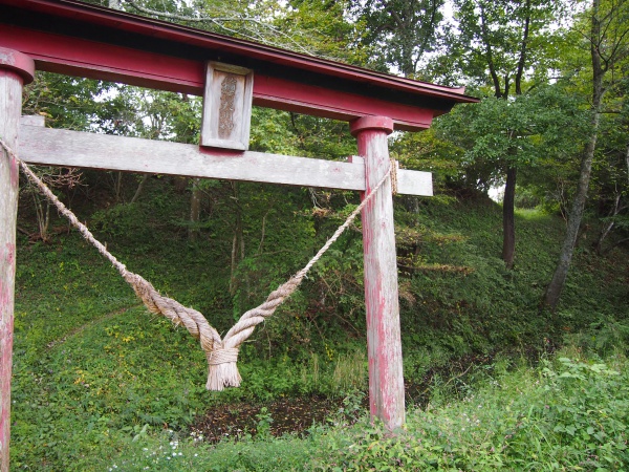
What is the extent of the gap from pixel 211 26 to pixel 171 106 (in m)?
2.50

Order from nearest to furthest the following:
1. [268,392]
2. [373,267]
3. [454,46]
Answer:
[373,267] < [268,392] < [454,46]

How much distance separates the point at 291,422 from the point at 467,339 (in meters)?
4.99

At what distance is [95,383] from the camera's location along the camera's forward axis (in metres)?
5.73

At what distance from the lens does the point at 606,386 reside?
3225mm

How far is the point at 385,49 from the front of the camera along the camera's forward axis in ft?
35.7

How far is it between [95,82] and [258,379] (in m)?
8.38

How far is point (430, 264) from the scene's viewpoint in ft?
27.7

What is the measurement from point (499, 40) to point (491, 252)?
590 cm

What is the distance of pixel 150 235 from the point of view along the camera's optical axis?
1155 centimetres

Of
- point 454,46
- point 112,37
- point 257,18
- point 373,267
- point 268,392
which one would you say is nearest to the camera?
point 112,37

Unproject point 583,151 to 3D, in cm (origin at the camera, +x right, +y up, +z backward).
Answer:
(702, 220, -1149)

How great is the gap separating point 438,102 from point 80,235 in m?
10.1

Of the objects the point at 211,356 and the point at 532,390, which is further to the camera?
the point at 532,390

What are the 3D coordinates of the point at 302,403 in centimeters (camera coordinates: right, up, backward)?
(-18, -245, -644)

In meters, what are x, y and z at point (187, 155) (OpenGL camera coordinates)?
(-0.85, 0.53, -2.93)

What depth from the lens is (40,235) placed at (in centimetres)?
1022

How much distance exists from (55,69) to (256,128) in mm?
3953

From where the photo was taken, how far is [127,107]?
10.7m

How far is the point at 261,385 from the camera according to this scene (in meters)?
6.55

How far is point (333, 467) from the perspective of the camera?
287 cm

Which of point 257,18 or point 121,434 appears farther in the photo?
point 257,18

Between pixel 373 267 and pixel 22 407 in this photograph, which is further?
pixel 22 407
